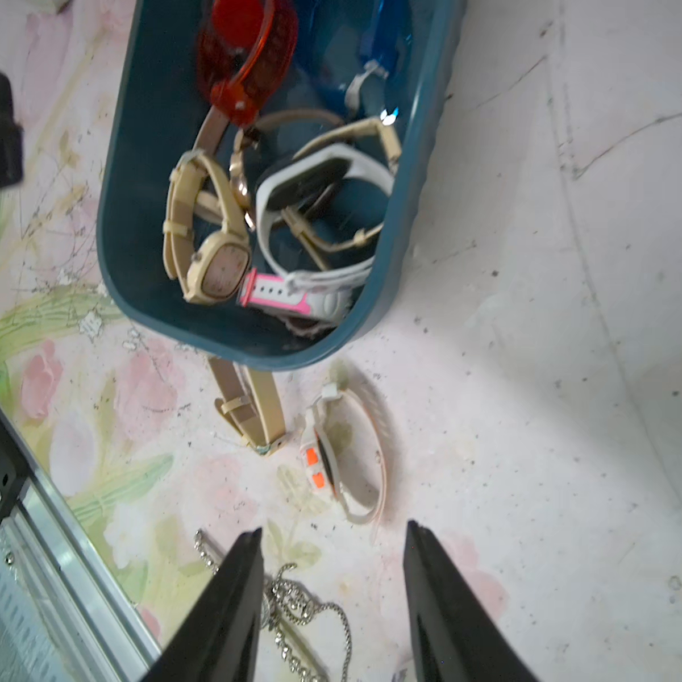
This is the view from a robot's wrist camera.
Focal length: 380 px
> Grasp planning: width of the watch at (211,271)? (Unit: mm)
43 millimetres
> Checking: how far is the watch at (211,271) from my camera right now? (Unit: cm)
18.4 centimetres
